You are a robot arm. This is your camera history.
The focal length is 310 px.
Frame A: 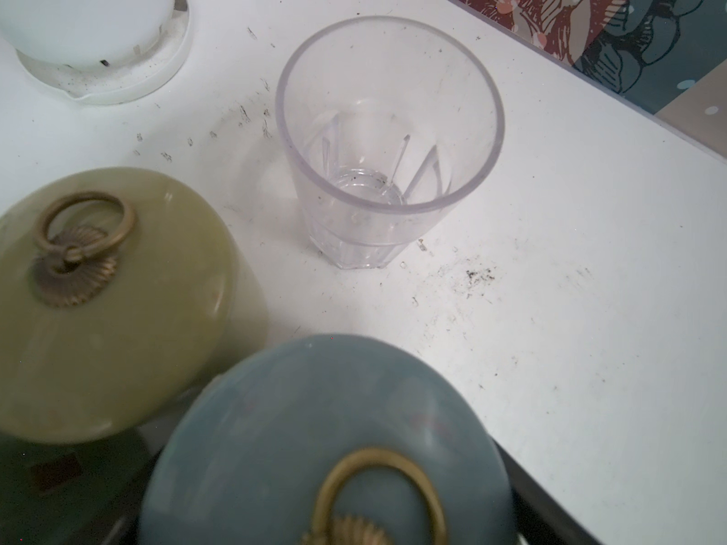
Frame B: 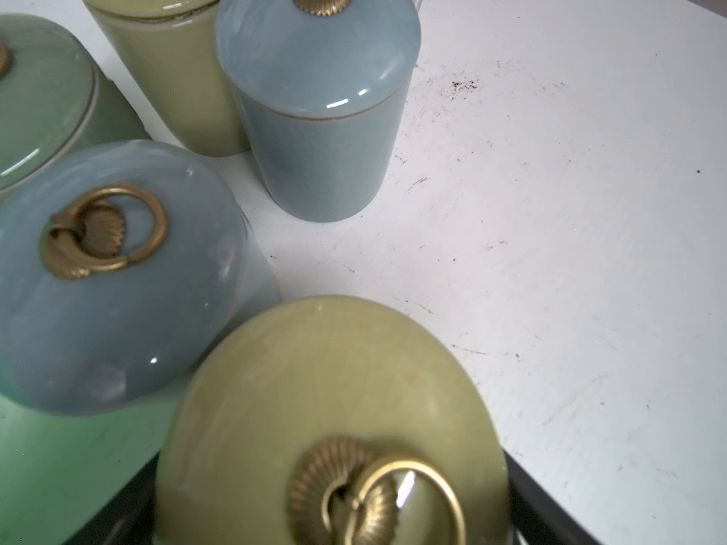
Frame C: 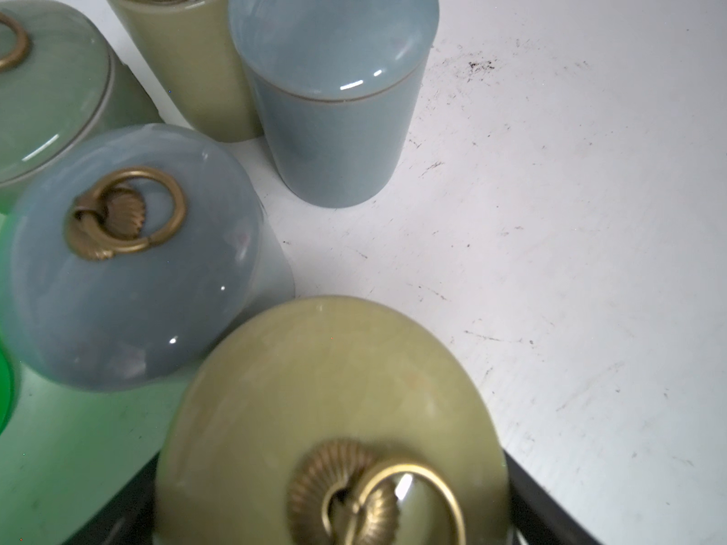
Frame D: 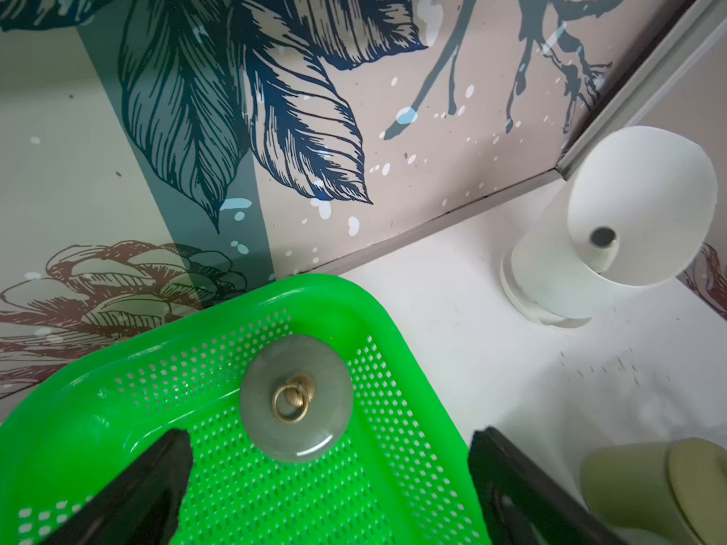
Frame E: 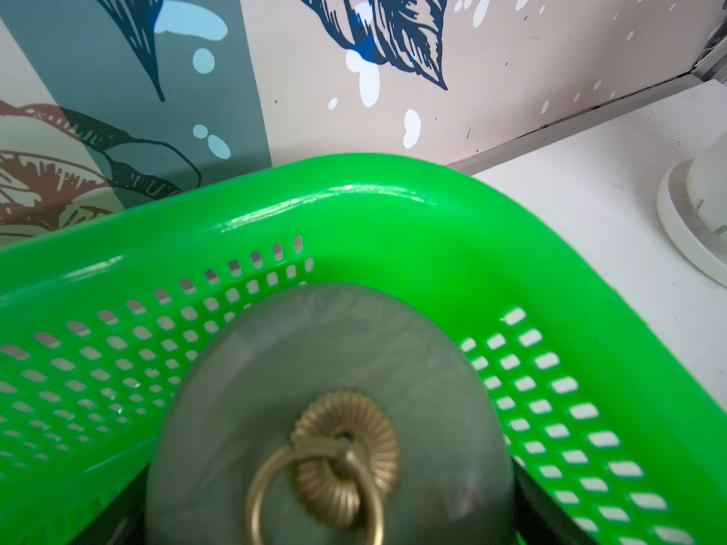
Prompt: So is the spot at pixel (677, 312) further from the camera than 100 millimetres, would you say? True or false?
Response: True

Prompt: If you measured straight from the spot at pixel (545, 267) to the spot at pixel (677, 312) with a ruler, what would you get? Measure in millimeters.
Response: distance from the spot at pixel (545, 267) to the spot at pixel (677, 312) is roughly 200 millimetres

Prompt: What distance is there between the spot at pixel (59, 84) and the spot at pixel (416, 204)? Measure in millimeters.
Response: The actual distance between the spot at pixel (59, 84) and the spot at pixel (416, 204) is close to 150 millimetres.

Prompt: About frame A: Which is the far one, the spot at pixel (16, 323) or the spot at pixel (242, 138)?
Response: Of the spot at pixel (16, 323) and the spot at pixel (242, 138), the one with the larger depth is the spot at pixel (242, 138).

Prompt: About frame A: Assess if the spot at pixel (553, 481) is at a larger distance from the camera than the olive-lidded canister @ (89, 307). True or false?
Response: True

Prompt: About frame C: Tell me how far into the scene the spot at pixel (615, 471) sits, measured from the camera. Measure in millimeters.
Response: The spot at pixel (615, 471) lies at roughly 157 millimetres from the camera.

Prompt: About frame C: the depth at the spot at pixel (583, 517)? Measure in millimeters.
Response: The camera sees the spot at pixel (583, 517) at a depth of 151 millimetres.

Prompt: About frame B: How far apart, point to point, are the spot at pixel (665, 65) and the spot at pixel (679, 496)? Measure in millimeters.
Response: The vector from the spot at pixel (665, 65) to the spot at pixel (679, 496) has a length of 263 millimetres.

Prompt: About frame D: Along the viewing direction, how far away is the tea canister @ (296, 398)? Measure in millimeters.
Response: The distance from the camera to the tea canister @ (296, 398) is 202 millimetres.

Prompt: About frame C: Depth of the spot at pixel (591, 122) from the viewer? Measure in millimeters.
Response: The image puts the spot at pixel (591, 122) at a depth of 211 millimetres.

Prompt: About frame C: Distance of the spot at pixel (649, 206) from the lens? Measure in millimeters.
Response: Seen from the camera, the spot at pixel (649, 206) lies at a depth of 197 millimetres.

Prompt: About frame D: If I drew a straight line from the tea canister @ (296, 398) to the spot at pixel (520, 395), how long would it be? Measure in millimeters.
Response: From the tea canister @ (296, 398) to the spot at pixel (520, 395) it is 256 millimetres.

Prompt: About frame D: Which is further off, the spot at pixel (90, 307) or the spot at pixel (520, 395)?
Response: Of the spot at pixel (90, 307) and the spot at pixel (520, 395), the one sitting further away is the spot at pixel (520, 395).

